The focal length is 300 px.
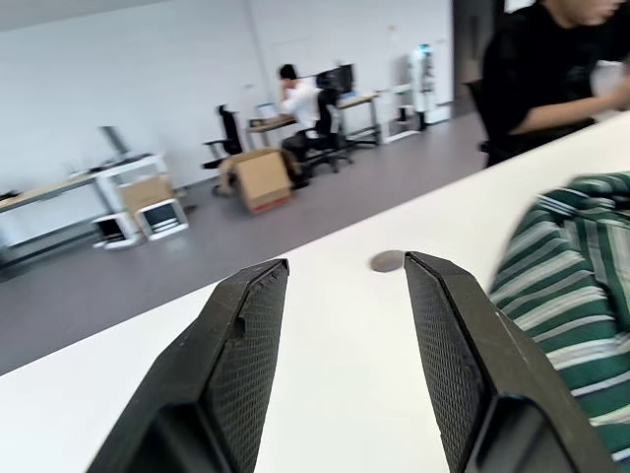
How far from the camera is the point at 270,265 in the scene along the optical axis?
9.0 centimetres

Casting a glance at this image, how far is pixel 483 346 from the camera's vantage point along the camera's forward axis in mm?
56

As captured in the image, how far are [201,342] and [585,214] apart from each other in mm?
372

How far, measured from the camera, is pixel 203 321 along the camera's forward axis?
64mm

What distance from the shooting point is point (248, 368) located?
0.07m

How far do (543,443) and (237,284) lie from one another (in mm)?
66

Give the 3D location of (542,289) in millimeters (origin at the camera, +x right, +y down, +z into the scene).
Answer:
(178, 30, 244)

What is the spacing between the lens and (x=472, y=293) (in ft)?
0.22

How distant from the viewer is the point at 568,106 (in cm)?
93.6

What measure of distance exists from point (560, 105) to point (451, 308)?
1.23 m

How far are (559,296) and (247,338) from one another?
0.843 ft

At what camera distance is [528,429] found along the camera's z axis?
4.9 centimetres

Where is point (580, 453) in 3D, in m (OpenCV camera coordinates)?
(0.039, 0.031, 0.045)

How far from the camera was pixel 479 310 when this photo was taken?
6.3 centimetres

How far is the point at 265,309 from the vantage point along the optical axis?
0.08m

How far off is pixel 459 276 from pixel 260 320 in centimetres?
5.0

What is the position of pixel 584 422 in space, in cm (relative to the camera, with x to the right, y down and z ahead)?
(4.2, 2.7, 4.7)
